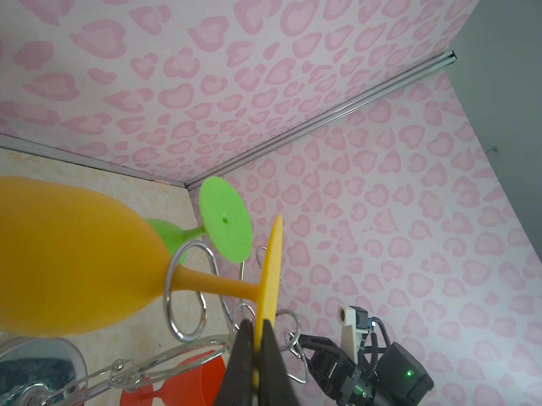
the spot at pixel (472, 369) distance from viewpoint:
70.3 cm
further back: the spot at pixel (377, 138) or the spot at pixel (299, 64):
The spot at pixel (377, 138)
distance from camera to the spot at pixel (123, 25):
29.2 cm
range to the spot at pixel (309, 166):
82.4 cm
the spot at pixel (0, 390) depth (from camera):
23.5 cm
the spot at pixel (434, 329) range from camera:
73.0 cm
